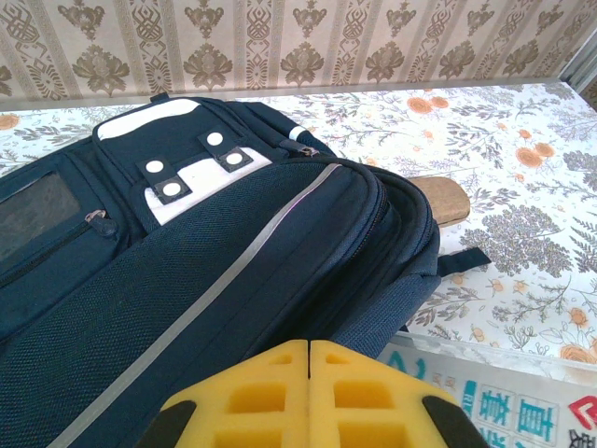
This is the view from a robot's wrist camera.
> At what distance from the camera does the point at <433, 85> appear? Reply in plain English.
It's about 0.639 meters away.
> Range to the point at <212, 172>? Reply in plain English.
Roughly 0.313 meters from the viewpoint.
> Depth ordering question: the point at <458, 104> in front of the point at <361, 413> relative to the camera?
no
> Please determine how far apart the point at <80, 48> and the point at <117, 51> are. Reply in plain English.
I'd say 0.042 meters.
